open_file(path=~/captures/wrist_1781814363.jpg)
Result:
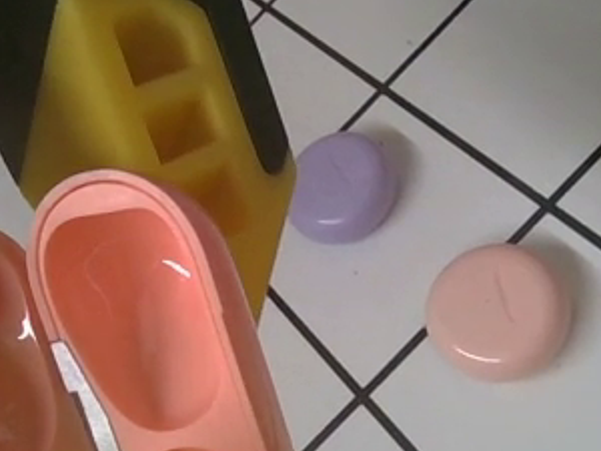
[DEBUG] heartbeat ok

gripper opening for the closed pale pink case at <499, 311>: 2 inches
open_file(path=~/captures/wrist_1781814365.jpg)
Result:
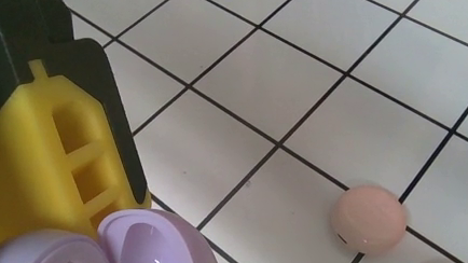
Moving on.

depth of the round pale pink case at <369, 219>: 11 inches
